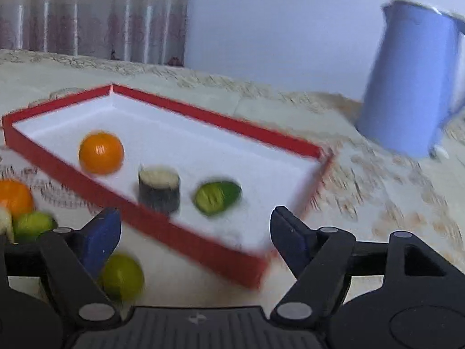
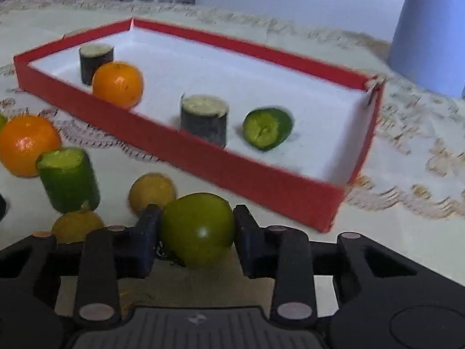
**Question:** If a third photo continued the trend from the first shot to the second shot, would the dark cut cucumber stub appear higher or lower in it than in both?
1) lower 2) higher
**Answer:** 2

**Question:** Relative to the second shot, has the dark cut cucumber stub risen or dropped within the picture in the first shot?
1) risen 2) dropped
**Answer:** 2

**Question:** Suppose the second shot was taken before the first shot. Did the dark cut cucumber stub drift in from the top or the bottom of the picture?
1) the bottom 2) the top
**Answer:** 2

